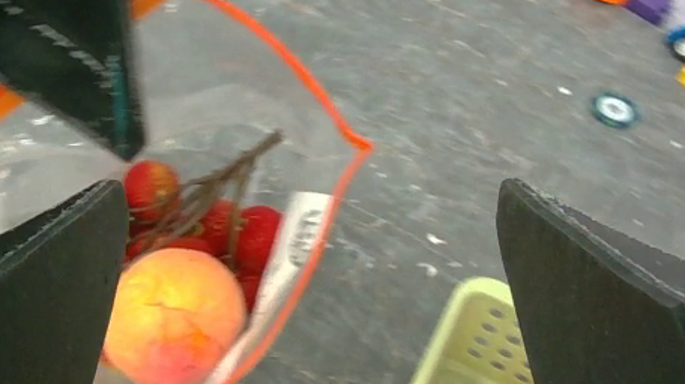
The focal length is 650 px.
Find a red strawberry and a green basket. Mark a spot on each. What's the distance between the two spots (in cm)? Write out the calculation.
Red strawberry: pixel (262, 219), depth ≈ 35.9 cm
Green basket: pixel (473, 369), depth ≈ 39.2 cm
Offset in the image plane ≈ 15.8 cm
Depth offset = 39.2 − 35.9 = 3.3 cm
Total distance = √(offset in the image plane² + depth offset²) = √(15.8² + 3.3²) = 16.1 cm
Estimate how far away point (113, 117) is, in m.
0.243
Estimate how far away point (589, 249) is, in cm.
9.9
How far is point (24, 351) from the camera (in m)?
0.096
